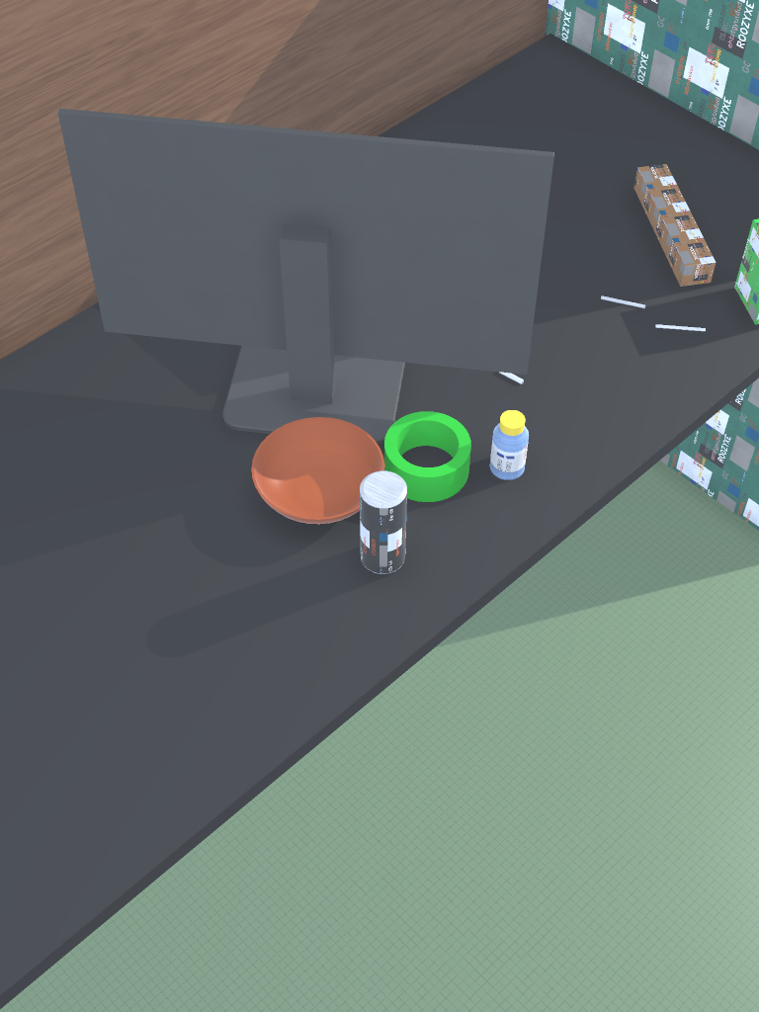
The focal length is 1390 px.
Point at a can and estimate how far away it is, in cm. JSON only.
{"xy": [382, 522], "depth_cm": 154.8}
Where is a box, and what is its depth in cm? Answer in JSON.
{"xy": [674, 225], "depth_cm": 195.5}
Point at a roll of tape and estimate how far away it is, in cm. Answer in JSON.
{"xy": [429, 435], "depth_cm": 173.8}
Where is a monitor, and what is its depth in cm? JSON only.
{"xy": [311, 255], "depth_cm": 158.9}
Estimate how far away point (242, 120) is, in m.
1.929
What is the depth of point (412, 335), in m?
1.705
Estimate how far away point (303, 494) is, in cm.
170.0
